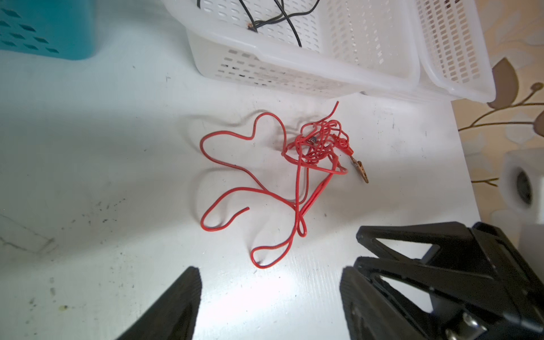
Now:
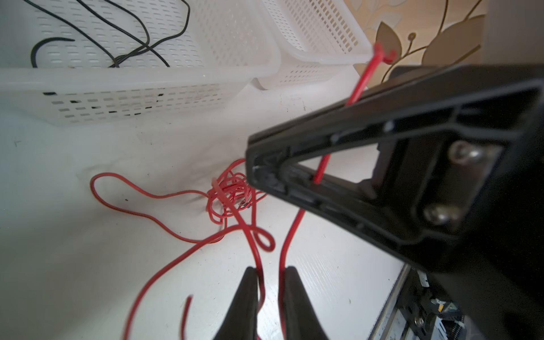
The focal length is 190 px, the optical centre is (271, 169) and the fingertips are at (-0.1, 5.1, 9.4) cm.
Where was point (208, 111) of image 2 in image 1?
[312, 100]
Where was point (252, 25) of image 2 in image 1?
[394, 31]
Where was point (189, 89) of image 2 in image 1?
[323, 80]
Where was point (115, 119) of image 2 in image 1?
[243, 83]
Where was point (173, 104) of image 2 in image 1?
[296, 86]
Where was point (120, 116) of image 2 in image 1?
[250, 82]
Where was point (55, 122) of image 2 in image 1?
[202, 71]
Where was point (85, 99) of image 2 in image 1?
[248, 63]
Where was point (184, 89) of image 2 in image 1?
[320, 78]
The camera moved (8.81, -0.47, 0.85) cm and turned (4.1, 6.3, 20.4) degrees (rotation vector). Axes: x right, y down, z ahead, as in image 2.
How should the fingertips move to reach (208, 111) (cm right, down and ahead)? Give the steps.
Match in image 1: (312, 100)
Lens distortion: small
Without the rotation = (312, 100) rotated by (-4.1, -6.3, -20.4) degrees = (267, 109)
Shift in x = 267 - 208 = 59 px
Pixels from centre = 267 - 271 = -4 px
Depth = (focal length * move right - pixels from centre * move ahead) / shift = (190 * 8.81 - (-4) * 0.85) / 59 = (1673.9 - (-3.4)) / 59 = 1677.3 / 59 = 28.4 cm
Right of the camera ≈ -9.5 cm
Down from the camera ≈ -8.1 cm
From the fingertips = (right, down, depth) - fingertips = (-9.5, -8.1, 28.4) - (-0.1, 5.1, 9.4) = (-9.4, -13.2, 19.0) cm
Would closing now pinch that exact spot? no
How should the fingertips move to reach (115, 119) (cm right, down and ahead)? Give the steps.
Match in image 1: (243, 83)
Lens distortion: small
Without the rotation = (243, 83) rotated by (-4.1, -6.3, -20.4) degrees = (196, 115)
Shift in x = 196 - 115 = 81 px
Pixels from centre = 196 - 271 = -75 px
Depth = (focal length * move right - pixels from centre * move ahead) / shift = (190 * 8.81 - (-75) * 0.85) / 81 = (1673.9 - (-63.75)) / 81 = 1737.65 / 81 = 21.5 cm
Right of the camera ≈ -17.8 cm
Down from the camera ≈ -5.4 cm
From the fingertips = (right, down, depth) - fingertips = (-17.8, -5.4, 21.5) - (-0.1, 5.1, 9.4) = (-17.7, -10.5, 12.1) cm
Would closing now pinch that exact spot? no
